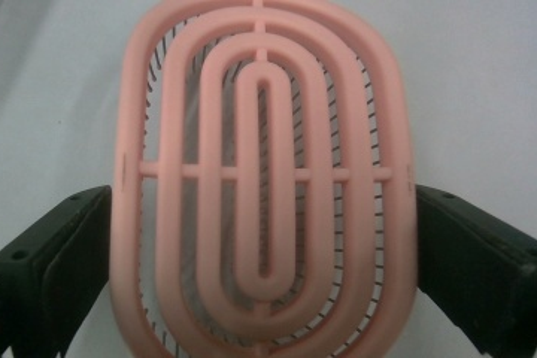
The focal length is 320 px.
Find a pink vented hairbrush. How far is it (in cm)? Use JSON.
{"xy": [264, 257], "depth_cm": 8.1}
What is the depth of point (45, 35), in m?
0.117
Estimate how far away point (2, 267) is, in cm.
5.7
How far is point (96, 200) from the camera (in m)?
0.080
